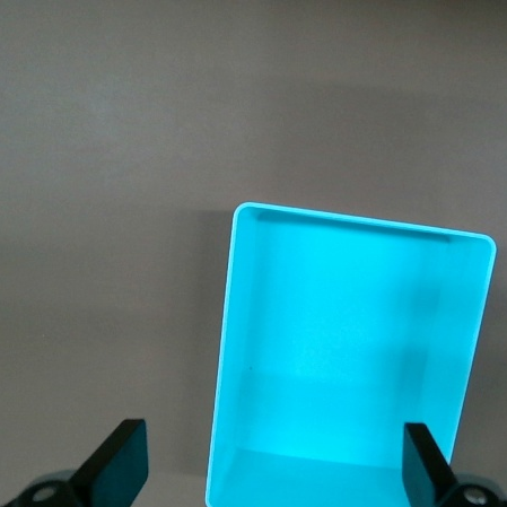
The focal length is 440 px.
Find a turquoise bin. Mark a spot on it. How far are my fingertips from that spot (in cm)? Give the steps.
Where the fingertips would meet: at (278, 431), depth ~ 16.4 cm
Turquoise bin: at (351, 322), depth ~ 49.8 cm
Ahead = object depth - fingertip depth = 49.8 - 16.4 = 33.4 cm
Right of the fingertips ~ 6.1 cm
Down from the fingertips ~ -0.3 cm
Straight-line distance = sqrt(ahead**2 + right**2 + down**2) = sqrt(33.4**2 + 6.1**2 + (-0.3)**2) = 34.0 cm
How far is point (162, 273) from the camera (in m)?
0.496
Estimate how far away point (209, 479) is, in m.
0.415
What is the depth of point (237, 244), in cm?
39.1
